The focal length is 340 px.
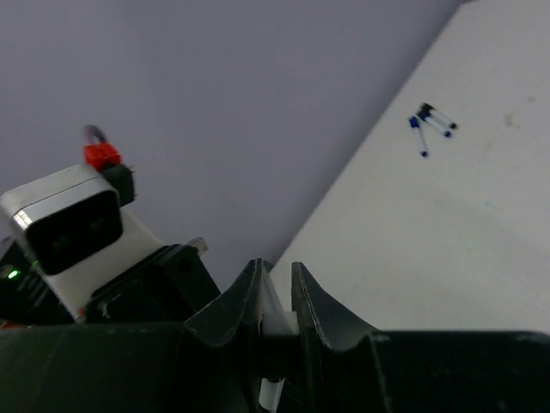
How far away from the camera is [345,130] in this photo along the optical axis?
757 mm

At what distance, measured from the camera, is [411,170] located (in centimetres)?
55.6

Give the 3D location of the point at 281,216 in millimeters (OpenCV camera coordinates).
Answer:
(-1, 11, 797)

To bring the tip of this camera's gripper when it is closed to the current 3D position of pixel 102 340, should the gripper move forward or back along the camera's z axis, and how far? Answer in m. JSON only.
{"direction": "back", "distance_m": 0.115}

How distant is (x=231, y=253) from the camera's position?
2.636 ft

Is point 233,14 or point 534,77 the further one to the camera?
point 233,14

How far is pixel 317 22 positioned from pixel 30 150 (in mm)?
599

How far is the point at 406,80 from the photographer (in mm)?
744

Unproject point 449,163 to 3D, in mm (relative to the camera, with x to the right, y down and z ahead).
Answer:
(246, -71, 493)

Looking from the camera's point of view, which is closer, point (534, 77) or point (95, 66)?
point (534, 77)

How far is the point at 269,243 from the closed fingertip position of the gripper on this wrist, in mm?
670

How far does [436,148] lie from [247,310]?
0.525 m

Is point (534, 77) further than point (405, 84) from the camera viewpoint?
No

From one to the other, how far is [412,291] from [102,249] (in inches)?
14.81

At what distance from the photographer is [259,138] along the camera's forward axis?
0.718 meters

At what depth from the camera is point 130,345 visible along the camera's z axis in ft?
0.109

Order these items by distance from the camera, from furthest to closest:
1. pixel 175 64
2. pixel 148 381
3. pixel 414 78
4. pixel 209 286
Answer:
pixel 414 78 → pixel 175 64 → pixel 209 286 → pixel 148 381

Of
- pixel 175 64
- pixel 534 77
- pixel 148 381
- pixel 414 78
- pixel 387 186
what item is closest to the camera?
pixel 148 381

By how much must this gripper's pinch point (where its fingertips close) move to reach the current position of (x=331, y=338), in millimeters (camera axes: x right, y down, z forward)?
(12, 8, -80)

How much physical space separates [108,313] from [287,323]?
94mm

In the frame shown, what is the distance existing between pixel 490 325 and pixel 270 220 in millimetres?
525

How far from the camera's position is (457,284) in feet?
1.273

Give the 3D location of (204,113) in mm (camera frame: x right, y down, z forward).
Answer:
(-155, -197, 674)

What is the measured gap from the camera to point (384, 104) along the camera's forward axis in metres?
0.755

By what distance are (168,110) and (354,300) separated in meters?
0.490

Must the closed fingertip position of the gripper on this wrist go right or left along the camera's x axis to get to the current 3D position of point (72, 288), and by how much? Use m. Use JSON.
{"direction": "left", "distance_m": 0.105}

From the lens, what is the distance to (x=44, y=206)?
142 millimetres
